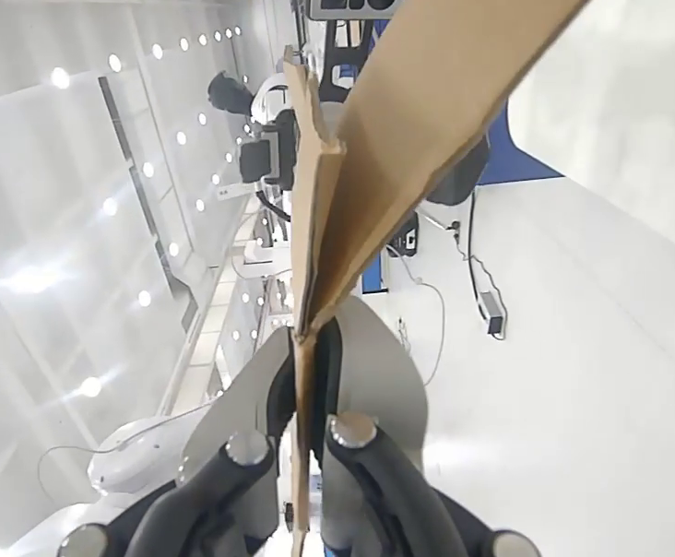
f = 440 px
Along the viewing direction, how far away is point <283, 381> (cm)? 10.3 cm or so.
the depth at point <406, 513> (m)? That's 0.069 m.
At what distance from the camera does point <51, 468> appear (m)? Point <51, 468> sits about 3.810 m away.
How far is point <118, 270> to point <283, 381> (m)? Roughly 5.785 m in a straight line.
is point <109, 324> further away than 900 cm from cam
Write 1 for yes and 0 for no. 0
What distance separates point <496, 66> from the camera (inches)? About 2.9 in.
